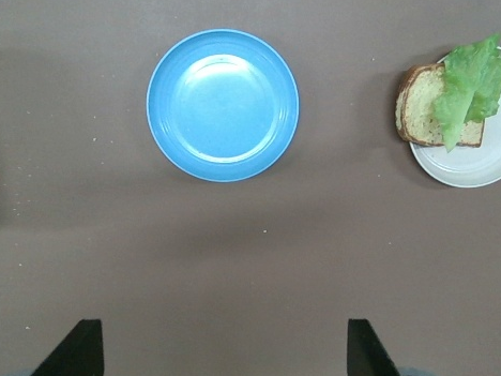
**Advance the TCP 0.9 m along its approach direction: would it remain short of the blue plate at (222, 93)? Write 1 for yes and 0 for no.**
0

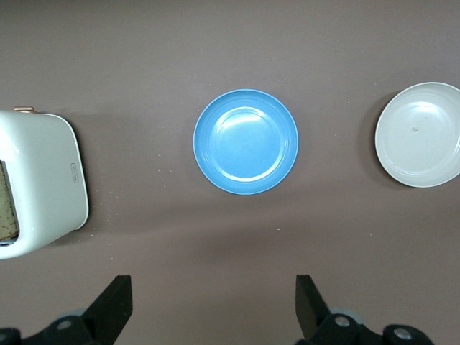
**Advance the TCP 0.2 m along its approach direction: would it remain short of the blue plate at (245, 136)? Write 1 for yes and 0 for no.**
1

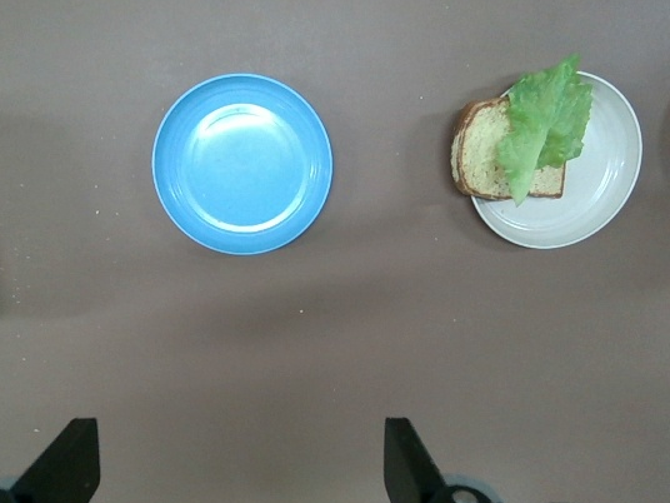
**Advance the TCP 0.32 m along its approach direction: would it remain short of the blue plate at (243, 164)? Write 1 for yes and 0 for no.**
1

